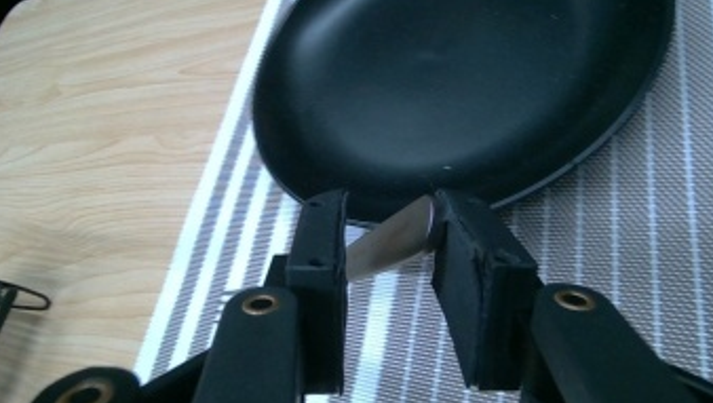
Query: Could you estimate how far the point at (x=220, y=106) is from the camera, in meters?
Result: 0.327 m
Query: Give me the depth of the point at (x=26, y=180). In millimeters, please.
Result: 405 mm
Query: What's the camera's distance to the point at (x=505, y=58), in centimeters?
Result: 22.8 cm
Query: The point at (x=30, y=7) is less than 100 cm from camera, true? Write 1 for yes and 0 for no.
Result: 1
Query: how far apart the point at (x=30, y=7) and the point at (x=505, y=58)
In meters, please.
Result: 0.646 m
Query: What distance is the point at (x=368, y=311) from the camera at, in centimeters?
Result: 21.4 cm
